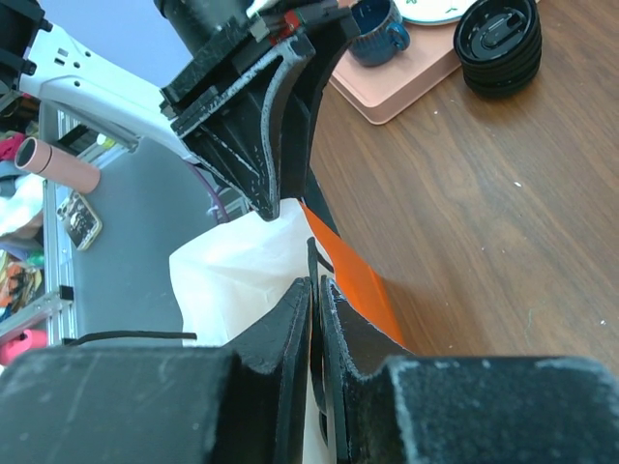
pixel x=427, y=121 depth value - 20.9 inches
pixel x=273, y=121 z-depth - 8.1 inches
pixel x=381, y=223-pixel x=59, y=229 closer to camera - pixel x=381, y=223
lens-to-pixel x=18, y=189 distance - 40.3 inches
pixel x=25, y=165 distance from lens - 27.4 inches
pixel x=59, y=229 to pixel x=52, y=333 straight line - 9.2 inches
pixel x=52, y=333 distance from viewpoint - 28.8 inches
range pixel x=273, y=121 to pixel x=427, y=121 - 15.1 inches
